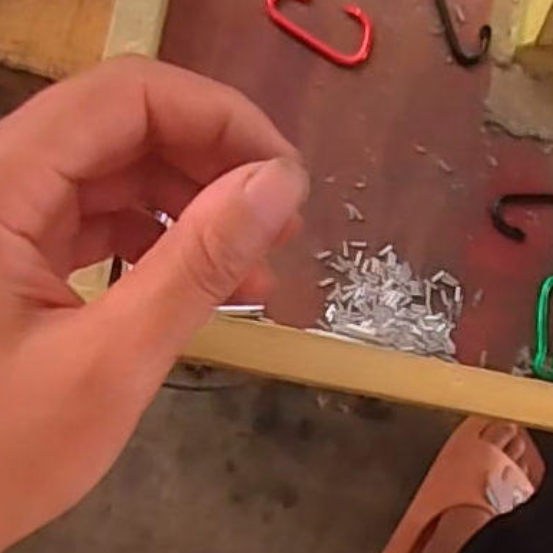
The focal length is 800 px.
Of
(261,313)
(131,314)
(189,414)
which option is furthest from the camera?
(189,414)

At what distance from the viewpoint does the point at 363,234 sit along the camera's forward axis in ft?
1.031

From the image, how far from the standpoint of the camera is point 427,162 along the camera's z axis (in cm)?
32.0

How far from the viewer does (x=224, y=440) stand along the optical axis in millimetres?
799

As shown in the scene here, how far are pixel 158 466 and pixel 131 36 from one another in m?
0.570

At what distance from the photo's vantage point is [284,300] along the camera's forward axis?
1.008 ft

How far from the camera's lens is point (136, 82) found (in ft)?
0.579

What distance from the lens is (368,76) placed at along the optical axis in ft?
1.060

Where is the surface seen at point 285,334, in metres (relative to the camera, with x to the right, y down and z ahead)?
(0.003, 0.020, 0.279)

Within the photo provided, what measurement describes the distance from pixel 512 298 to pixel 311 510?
1.782 feet

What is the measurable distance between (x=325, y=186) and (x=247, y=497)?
55.6 cm

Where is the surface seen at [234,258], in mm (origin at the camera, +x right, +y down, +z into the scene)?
(-9, -4, 172)

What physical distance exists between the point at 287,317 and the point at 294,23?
0.377 feet

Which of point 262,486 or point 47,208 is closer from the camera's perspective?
point 47,208

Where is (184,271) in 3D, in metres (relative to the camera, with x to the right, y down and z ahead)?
(-0.019, -0.001, 0.168)

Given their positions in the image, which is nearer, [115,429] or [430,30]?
[115,429]

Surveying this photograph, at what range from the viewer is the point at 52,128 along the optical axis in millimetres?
169

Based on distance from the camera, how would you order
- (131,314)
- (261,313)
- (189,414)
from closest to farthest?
(131,314) → (261,313) → (189,414)

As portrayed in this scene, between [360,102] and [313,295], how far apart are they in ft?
0.261

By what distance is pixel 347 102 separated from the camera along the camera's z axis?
0.321 meters

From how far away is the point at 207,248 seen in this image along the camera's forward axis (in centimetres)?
16.8

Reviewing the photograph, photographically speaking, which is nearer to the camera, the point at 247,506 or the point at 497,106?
the point at 497,106

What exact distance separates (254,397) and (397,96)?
51.8 cm
